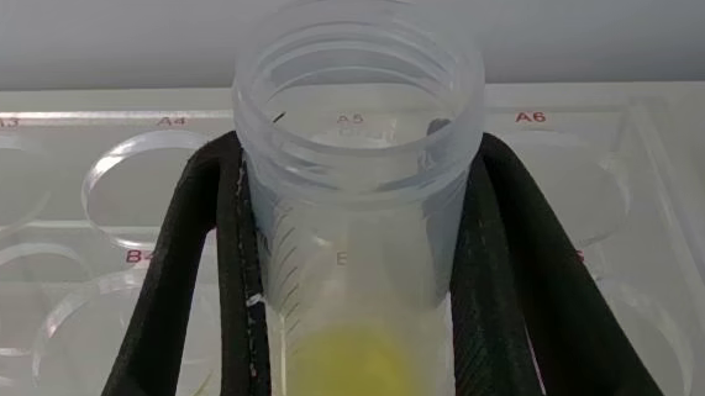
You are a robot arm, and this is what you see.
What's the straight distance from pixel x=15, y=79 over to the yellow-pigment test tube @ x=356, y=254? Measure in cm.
21.4 cm
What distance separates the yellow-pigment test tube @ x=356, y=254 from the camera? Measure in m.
0.129 m
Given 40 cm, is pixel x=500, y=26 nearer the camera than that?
yes
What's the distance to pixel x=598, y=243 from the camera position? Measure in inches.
9.3 in
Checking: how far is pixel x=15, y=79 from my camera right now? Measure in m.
0.293 m
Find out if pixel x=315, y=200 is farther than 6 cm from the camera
yes
